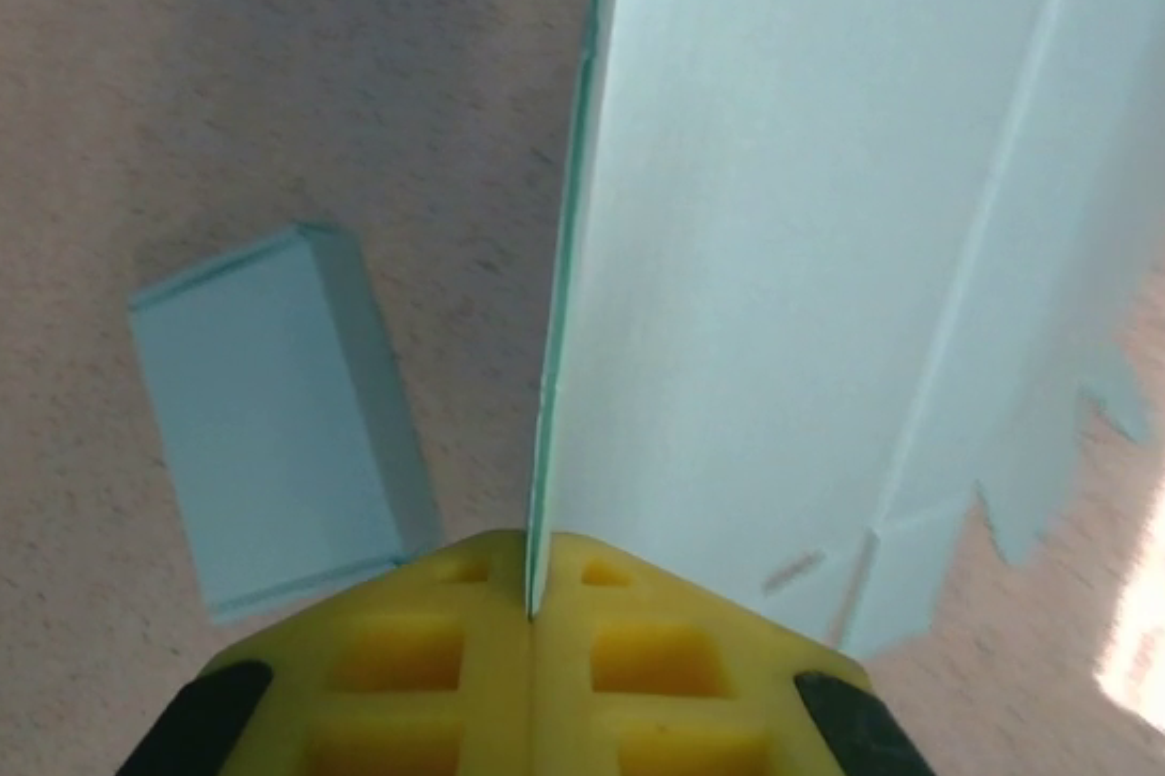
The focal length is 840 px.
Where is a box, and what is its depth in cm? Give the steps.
Position in the image: (278, 413)
Endpoints: (166, 452), (402, 384)
Span in pixels = sqrt((402 - 166)**2 + (452 - 384)**2) = 246 px
Physical span ~ 11.1 cm
Distance from the camera = focal length * physical span / span in pixels = 840 * 11.1 / 246 = 37.9 cm
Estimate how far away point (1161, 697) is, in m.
0.296
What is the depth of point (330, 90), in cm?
41.1
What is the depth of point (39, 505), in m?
0.453
